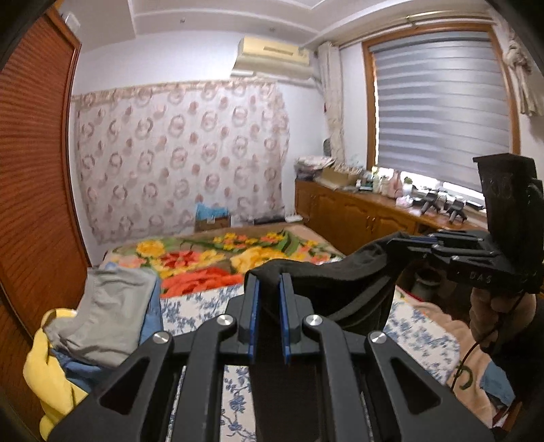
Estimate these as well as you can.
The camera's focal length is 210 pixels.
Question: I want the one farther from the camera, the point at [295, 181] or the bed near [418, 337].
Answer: The point at [295, 181]

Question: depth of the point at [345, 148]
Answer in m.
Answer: About 2.127 m

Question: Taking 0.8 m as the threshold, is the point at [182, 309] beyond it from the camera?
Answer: No

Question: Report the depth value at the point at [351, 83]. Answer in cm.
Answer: About 175.9 cm

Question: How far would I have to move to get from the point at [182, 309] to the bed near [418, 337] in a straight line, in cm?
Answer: About 51.4 cm

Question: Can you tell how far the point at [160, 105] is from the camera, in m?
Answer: About 1.542 m

